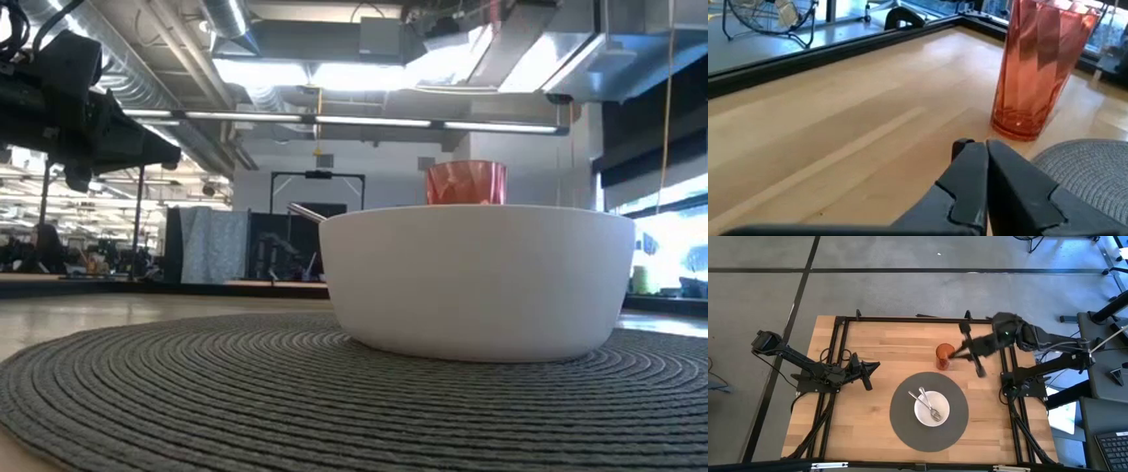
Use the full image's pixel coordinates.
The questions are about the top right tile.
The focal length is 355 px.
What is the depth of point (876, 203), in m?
0.29
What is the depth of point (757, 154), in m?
0.31
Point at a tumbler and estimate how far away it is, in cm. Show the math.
Pixel: (1037, 61)
Edges: (1002, 57), (1068, 77)
Apparent size = sqrt((1068 - 1002)^2 + (77 - 57)^2) = 69 px
Actual size ≈ 7.6 cm
Distance = focal length * actual size / apparent size = 355 * 7.6 / 69 = 39.1 cm
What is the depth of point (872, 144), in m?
0.36
